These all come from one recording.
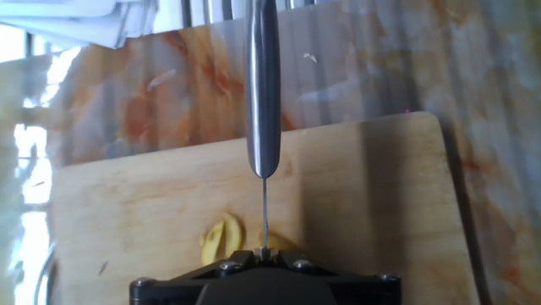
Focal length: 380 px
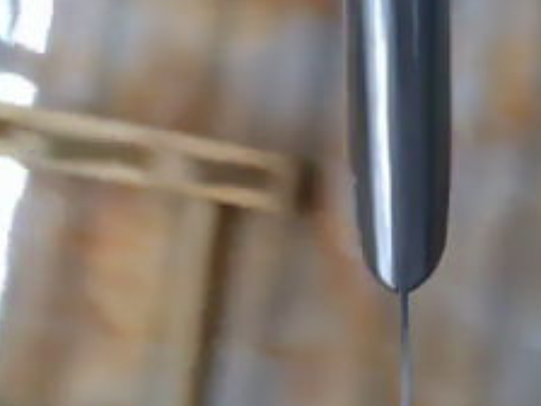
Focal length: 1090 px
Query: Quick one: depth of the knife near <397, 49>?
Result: 15.4 cm.
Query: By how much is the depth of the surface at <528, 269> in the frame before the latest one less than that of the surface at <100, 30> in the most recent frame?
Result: 11.0 cm.
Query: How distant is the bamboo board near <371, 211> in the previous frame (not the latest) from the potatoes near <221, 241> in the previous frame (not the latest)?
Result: 12.3 cm.
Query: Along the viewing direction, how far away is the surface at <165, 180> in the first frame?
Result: 32.6 cm.
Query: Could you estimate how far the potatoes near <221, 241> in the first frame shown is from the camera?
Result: 30.6 cm.
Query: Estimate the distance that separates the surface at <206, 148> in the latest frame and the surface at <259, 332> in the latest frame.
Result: 7.1 cm.
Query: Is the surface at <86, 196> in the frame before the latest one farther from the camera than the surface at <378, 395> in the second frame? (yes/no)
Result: No.
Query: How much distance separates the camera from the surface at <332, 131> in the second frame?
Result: 40.1 cm.
